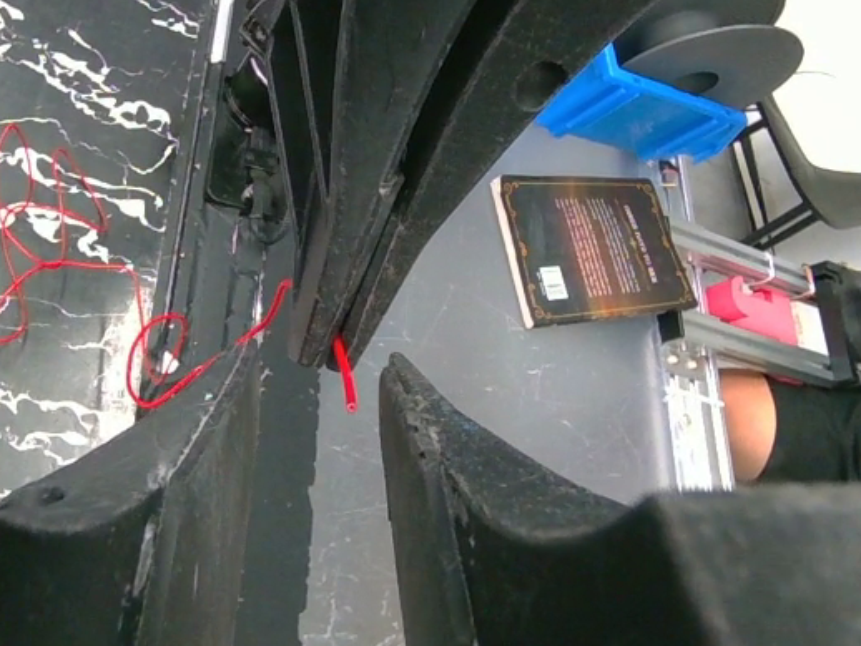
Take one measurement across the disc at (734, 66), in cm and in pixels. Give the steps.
Actual size ≈ 17.5 cm
Edges: (622, 66), (797, 66)
Apparent size = 797 - 622 = 175 px
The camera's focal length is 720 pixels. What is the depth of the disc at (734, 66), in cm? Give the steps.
Distance from the camera = focal length * actual size / apparent size = 720 * 17.5 / 175 = 72.0 cm
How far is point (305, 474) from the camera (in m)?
0.504
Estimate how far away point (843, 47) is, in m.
1.915
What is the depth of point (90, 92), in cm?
52.4
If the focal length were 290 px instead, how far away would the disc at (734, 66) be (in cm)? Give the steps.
Distance from the camera = focal length * actual size / apparent size = 290 * 17.5 / 175 = 29.0 cm
